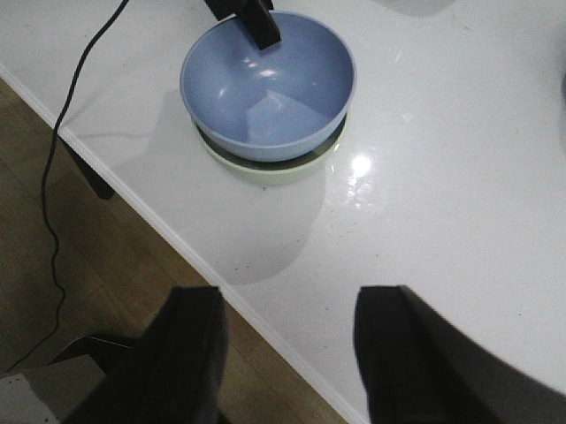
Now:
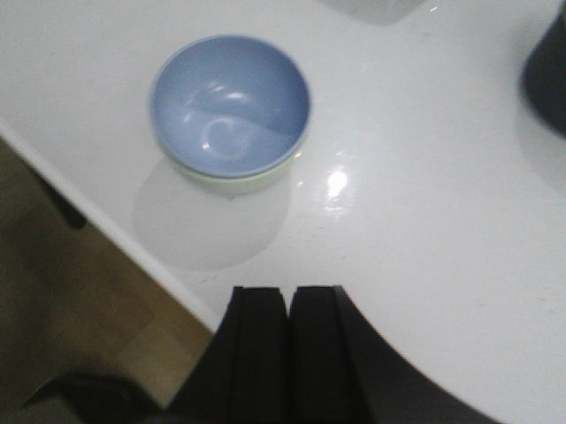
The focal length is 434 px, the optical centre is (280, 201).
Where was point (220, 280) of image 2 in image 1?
[253, 270]
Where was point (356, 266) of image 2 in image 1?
[388, 263]
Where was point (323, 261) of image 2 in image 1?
[354, 256]
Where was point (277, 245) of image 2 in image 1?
[309, 238]
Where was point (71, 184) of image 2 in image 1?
[109, 166]
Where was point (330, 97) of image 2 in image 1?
[369, 86]
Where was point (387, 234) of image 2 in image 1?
[421, 232]
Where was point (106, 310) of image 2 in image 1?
[133, 276]
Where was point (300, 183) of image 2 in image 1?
[334, 175]
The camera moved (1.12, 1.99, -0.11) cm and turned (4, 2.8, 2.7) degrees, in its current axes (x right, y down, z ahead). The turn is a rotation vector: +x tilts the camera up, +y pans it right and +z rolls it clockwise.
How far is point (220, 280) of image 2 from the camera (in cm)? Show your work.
Match in image 1: (253, 270)
Lens distortion: small
With the camera's turn undone = (253, 270) rotated by (-4, -2.8, -2.7) degrees = (235, 304)
Parallax in y = 304 - 280 = 24 px
Pixels from centre = 304 - 201 = 103 px
Depth = (focal length * move down - pixels from centre * move ahead) / parallax = (434 * 1.99 - 103 * (-0.11)) / 24 = (863.66 - (-11.33)) / 24 = 874.99 / 24 = 36.5 cm
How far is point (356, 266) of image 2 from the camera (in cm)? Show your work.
Match in image 1: (388, 263)
Lens distortion: small
With the camera's turn undone = (388, 263) rotated by (-4, -2.8, -2.7) degrees = (370, 289)
Parallax in y = 289 - 266 = 23 px
Pixels from centre = 289 - 201 = 88 px
Depth = (focal length * move down - pixels from centre * move ahead) / parallax = (434 * 1.99 - 88 * (-0.11)) / 23 = (863.66 - (-9.68)) / 23 = 873.34 / 23 = 38.0 cm
